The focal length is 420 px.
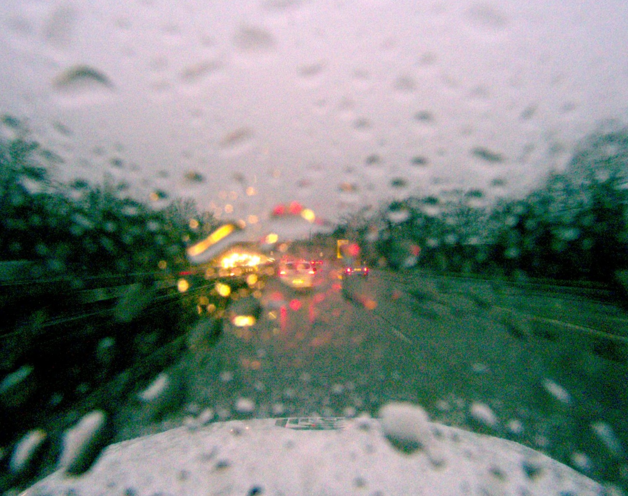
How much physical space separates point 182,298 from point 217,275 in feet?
22.2

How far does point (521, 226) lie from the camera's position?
36.8m

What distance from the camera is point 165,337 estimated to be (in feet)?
24.9

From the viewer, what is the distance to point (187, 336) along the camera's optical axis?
816cm

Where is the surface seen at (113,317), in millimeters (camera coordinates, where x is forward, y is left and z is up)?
(6914, 3391, -1155)

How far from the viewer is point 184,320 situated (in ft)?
32.0

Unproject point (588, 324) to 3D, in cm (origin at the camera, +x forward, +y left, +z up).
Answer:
(939, -605, -168)

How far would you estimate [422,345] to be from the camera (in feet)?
23.8

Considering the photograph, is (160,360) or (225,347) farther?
(225,347)

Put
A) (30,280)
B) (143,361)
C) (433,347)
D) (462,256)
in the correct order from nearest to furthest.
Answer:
(30,280)
(143,361)
(433,347)
(462,256)

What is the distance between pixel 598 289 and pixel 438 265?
34.5 meters

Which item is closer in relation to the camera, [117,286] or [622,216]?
[117,286]

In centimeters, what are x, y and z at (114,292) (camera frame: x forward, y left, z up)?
(775, 378, -84)

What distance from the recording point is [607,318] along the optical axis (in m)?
10.2

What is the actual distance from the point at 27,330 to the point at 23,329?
625 millimetres

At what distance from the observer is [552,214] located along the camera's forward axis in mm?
35791

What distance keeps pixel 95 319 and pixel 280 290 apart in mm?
12593

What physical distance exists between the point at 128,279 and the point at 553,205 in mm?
33907

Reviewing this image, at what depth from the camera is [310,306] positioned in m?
18.6

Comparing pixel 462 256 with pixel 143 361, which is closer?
pixel 143 361

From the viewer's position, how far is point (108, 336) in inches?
297

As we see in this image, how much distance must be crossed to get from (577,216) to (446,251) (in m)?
18.8

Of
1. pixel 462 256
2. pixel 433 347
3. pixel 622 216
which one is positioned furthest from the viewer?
pixel 462 256
